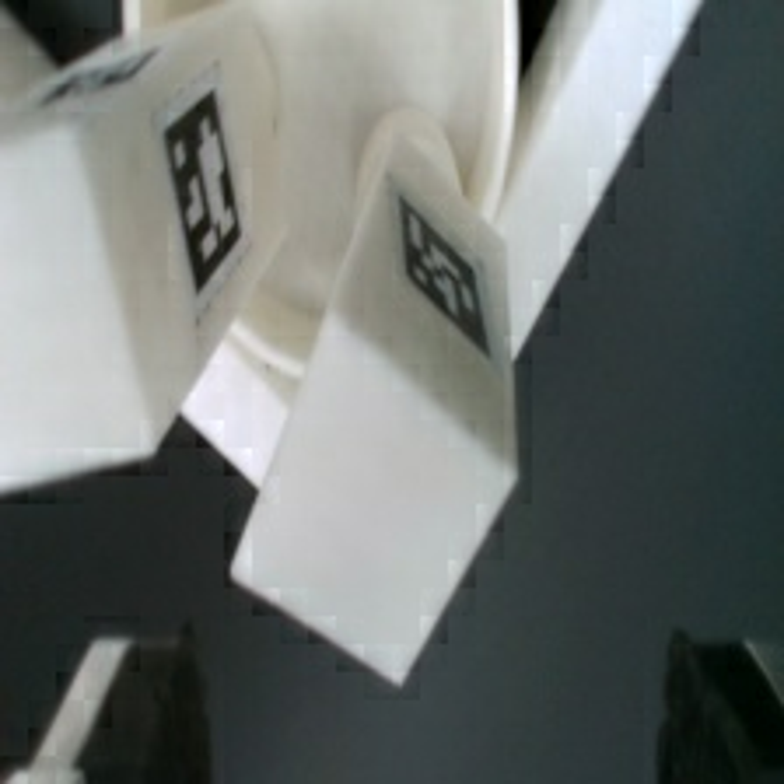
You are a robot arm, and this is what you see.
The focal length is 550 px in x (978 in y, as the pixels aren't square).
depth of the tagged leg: 8.9 centimetres
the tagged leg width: 3.6 centimetres
